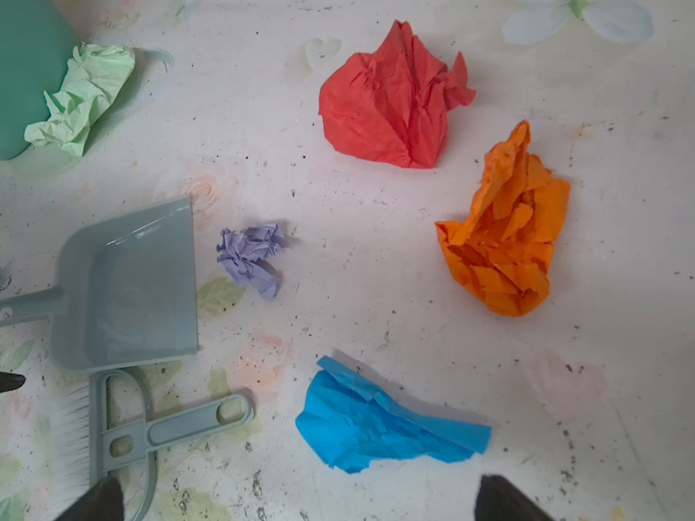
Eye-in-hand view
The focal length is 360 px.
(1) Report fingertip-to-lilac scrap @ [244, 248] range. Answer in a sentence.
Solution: The distance from the fingertips to the lilac scrap @ [244, 248] is 17.9 centimeters.
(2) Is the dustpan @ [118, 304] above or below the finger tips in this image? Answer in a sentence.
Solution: The dustpan @ [118, 304] appears above the finger tips in the image.
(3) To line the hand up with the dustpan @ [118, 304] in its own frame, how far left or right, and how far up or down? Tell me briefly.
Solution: The gripper should go 14.8 centimeters left and 5.7 centimeters down.
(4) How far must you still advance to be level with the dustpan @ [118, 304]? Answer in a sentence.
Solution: Counting only the direction the gripper points, the dustpan @ [118, 304] is ahead of the jaw tips by 20.3 centimeters.
